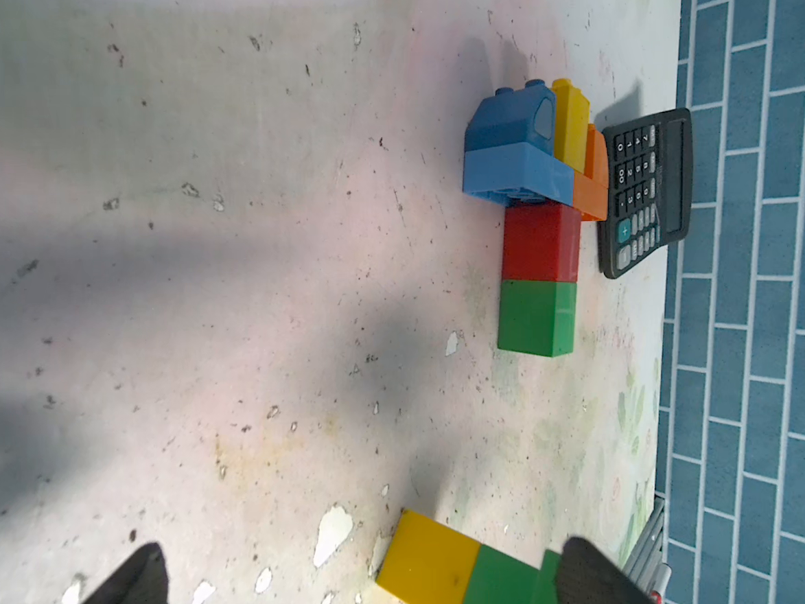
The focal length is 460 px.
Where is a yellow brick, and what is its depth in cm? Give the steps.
Pixel: (430, 559)
Edges: (387, 552), (467, 585)
Size in pixels = sqrt((467 - 387)**2 + (585 - 552)**2) = 87 px
True size ~ 3.5 cm
Depth = focal length * true size / size in pixels = 460 * 3.5 / 87 = 18.5 cm
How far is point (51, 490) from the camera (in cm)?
10.6
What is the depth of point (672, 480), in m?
0.679
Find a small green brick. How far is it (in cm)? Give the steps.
Pixel: (536, 316)
Edges: (499, 316), (574, 320)
Size in pixels = sqrt((574 - 499)**2 + (320 - 316)**2) = 75 px
True size ~ 4.0 cm
Depth = focal length * true size / size in pixels = 460 * 4.0 / 75 = 24.5 cm
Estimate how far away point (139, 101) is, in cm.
11.6
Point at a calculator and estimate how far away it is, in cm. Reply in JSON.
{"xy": [650, 145], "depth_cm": 40.5}
